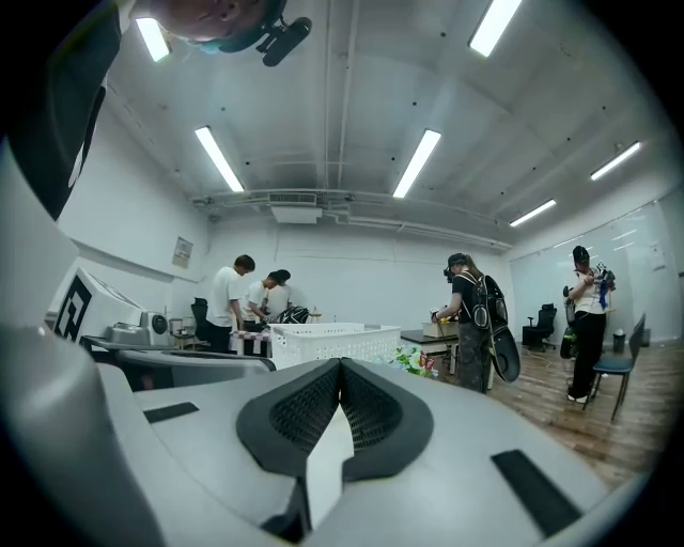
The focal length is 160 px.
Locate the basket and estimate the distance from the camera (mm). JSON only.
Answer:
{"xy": [330, 343], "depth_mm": 306}

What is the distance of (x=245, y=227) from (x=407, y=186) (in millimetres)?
3383

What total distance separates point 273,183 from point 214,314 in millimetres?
2609

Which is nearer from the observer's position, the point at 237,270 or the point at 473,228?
the point at 237,270

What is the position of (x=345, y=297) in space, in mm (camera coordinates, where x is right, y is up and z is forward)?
(78, -412, 3183)

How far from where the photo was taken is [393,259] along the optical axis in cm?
342.4

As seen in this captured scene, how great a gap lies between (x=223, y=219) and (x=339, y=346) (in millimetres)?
4357

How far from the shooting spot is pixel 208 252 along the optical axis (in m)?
3.083

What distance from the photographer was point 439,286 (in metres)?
3.397

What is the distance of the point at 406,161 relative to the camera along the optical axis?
246.0 centimetres

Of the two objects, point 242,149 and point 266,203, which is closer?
point 242,149

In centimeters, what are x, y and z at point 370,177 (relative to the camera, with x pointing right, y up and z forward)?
(57.2, 198.8, 291.2)

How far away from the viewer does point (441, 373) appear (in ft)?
7.110

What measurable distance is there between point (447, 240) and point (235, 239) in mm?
5121

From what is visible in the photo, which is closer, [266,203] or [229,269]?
[229,269]

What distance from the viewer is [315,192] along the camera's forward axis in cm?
260.6

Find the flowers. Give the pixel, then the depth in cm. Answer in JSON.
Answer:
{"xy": [416, 362], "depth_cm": 29.5}

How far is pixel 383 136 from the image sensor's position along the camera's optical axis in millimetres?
2011

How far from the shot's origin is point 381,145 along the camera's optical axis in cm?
218.6
